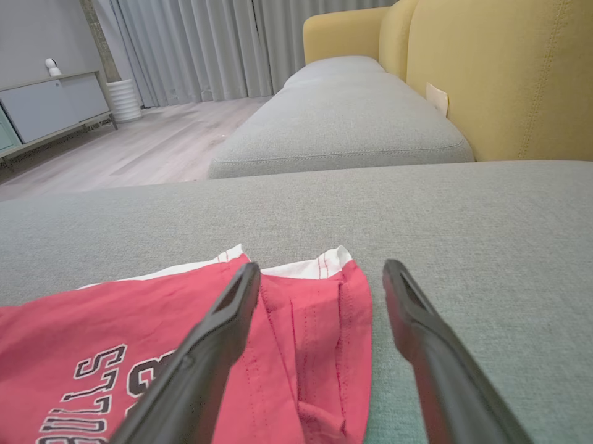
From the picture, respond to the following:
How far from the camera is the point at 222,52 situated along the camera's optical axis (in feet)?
11.70

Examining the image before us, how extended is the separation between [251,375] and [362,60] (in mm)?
2407

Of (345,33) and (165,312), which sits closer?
(165,312)

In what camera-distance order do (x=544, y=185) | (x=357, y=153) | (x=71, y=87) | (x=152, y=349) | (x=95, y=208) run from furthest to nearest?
(x=71, y=87) → (x=357, y=153) → (x=95, y=208) → (x=544, y=185) → (x=152, y=349)

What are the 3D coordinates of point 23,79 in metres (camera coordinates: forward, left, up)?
(2.493, 2.128, 1.114)

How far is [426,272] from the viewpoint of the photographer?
0.674 ft

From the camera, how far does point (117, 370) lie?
147mm

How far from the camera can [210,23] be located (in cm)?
343.9

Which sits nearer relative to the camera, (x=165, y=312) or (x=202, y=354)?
(x=202, y=354)

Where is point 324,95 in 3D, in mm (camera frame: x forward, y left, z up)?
(964, -88, 389)

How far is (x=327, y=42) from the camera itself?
8.569 ft

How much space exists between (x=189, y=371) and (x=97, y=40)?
3.93m

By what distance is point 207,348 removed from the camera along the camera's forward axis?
0.07m

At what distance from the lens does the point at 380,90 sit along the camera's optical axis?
98.6 cm

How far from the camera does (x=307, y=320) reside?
0.503 feet

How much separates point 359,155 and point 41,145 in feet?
9.73

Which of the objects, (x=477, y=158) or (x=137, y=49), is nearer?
(x=477, y=158)

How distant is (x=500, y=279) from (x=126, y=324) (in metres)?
0.23

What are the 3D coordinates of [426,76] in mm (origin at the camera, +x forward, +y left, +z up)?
(1055, -449, 502)

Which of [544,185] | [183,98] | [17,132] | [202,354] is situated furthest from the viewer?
[183,98]

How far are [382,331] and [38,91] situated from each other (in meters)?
2.89

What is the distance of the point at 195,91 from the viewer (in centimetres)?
382.9

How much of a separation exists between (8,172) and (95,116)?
0.82 m
